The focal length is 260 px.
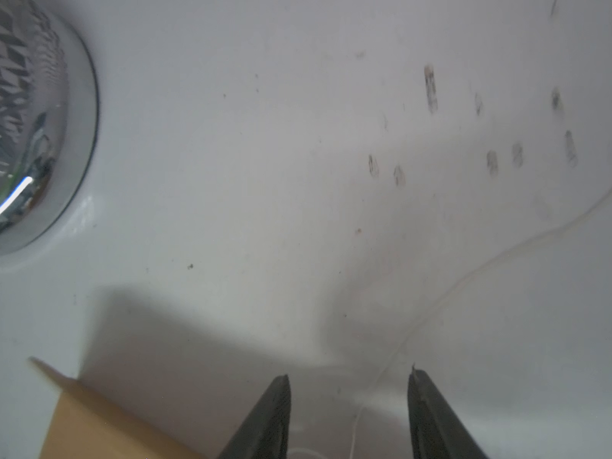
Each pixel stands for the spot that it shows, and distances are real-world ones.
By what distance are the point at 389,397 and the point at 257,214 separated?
0.10 m

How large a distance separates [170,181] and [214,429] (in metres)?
0.12

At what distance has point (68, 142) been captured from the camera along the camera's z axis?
14.9 cm

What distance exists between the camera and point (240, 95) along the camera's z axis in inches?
5.53

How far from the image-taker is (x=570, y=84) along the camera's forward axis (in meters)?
0.10

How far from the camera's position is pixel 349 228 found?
0.12 m

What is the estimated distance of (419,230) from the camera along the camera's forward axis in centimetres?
11.2

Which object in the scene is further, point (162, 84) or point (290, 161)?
point (162, 84)

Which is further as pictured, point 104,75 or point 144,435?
point 104,75

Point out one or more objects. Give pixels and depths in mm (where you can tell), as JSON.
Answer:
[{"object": "thin white string", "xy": [465, 277]}, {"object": "bag", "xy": [87, 418], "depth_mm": 139}]

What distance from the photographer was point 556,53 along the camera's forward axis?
0.11 m

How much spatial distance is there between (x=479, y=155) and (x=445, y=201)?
2.4cm

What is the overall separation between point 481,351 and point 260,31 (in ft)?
0.59

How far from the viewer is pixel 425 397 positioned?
7.4 centimetres

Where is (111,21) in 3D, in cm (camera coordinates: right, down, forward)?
(-11.6, -11.6, 16.6)

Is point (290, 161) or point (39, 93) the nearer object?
point (290, 161)

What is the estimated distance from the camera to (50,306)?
15.5 cm

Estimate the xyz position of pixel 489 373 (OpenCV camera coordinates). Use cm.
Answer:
(7.6, 5.6, 9.9)
